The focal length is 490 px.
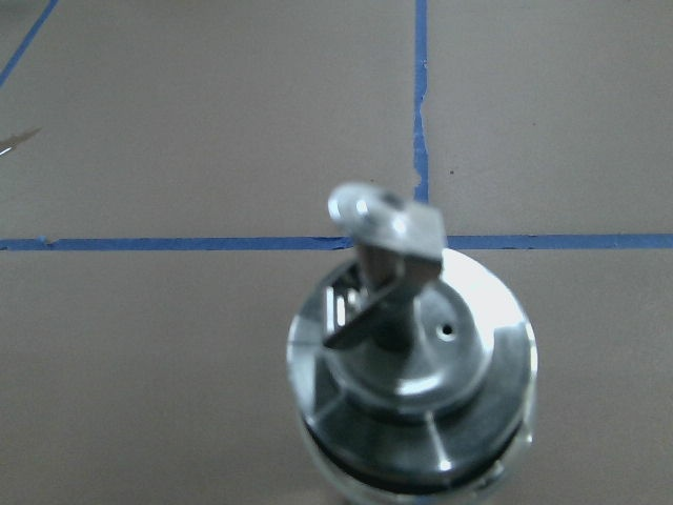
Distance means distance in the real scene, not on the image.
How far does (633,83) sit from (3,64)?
22.29 inches

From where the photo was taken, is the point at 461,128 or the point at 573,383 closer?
the point at 573,383

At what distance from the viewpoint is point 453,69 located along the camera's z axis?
15.40 inches

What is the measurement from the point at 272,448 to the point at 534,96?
0.31 metres

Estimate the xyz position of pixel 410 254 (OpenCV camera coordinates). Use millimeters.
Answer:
(17, 1, 112)

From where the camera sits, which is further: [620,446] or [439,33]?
[439,33]

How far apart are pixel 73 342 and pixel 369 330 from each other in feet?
0.79

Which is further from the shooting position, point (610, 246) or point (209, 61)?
point (209, 61)

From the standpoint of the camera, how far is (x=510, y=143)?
34.3cm

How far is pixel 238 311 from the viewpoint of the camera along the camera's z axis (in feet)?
0.98

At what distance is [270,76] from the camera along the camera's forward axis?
41.6 cm

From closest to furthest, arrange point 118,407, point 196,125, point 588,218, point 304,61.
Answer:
point 118,407
point 588,218
point 196,125
point 304,61

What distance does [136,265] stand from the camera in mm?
326

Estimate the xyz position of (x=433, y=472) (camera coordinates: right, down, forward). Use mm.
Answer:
(27, 63, 139)

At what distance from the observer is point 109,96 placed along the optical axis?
429mm

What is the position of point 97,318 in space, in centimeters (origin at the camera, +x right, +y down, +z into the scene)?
(-15.3, 4.3, 30.8)

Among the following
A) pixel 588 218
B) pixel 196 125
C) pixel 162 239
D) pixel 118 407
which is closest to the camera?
pixel 118 407

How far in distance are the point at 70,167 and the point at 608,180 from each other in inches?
15.54

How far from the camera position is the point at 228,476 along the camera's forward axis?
24.8 centimetres

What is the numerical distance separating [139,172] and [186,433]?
0.21 meters

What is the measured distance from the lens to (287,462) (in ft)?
0.81

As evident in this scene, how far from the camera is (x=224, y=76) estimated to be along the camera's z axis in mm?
423

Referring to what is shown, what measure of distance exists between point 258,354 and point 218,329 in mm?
31
